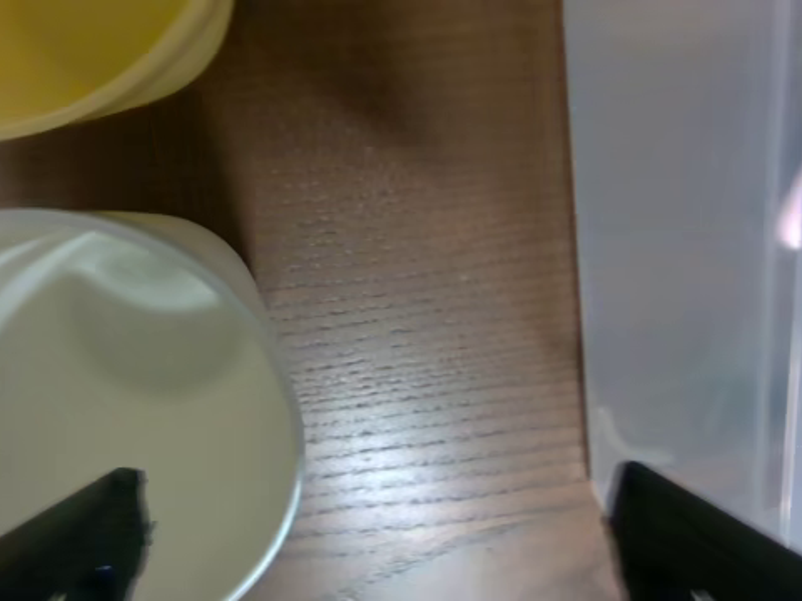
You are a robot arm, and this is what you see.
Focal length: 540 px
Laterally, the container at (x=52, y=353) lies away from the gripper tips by 8.9cm to the left.
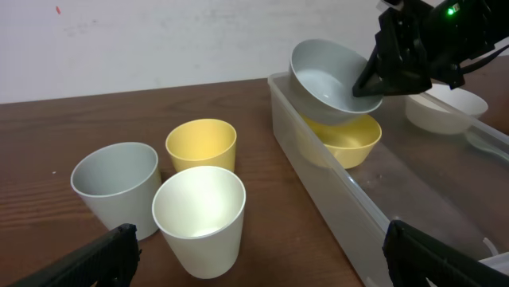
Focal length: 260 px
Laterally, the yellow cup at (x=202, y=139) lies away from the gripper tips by 6.6cm to the left.
